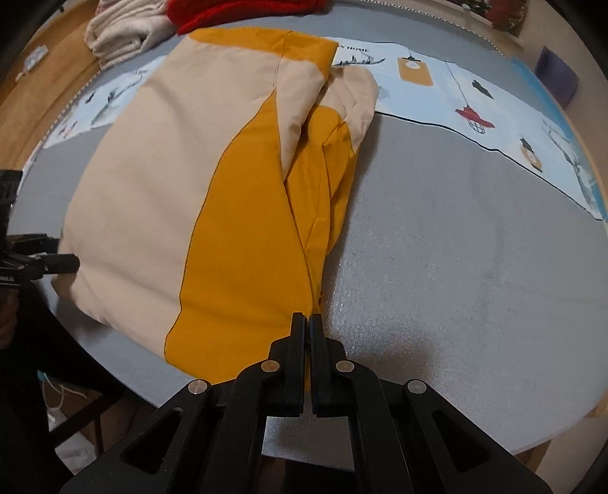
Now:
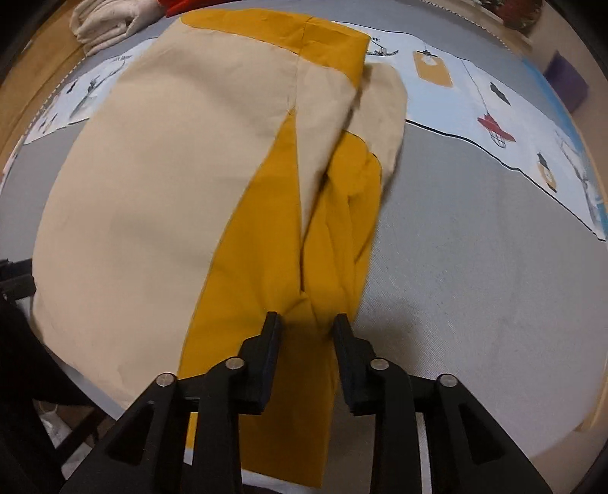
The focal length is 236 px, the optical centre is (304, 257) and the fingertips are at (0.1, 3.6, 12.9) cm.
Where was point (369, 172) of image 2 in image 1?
[340, 131]
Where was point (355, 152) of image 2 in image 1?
[328, 118]
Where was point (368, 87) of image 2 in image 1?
[341, 79]
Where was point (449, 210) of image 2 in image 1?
[425, 181]
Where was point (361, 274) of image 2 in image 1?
[340, 215]
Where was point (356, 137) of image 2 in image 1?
[329, 108]
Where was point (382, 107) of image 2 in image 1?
[356, 95]
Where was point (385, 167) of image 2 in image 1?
[356, 132]
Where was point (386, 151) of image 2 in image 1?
[359, 123]
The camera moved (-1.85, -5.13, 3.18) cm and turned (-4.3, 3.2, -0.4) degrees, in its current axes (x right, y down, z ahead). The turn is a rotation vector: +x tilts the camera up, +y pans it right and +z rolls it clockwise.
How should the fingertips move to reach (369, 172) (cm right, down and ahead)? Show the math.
In image 1: (340, 131)
Lens distortion: too large to triangulate
Depth by eye ≈ 13.4 cm
Right of the camera ≈ 3.9 cm
Down from the camera ≈ -5.2 cm
Offset = (right, down, depth) - fingertips = (3.9, -5.2, 13.4) - (0.1, 3.6, 12.9) = (3.8, -8.8, 0.5) cm
Would the fingertips close on that exact spot? no
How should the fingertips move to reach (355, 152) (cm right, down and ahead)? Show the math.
In image 1: (328, 118)
Lens distortion: too large to triangulate
Depth by eye ≈ 13.5 cm
Right of the camera ≈ 3.2 cm
Down from the camera ≈ -6.6 cm
Offset = (right, down, depth) - fingertips = (3.2, -6.6, 13.5) - (0.1, 3.6, 12.9) = (3.1, -10.2, 0.6) cm
Would the fingertips close on that exact spot? no
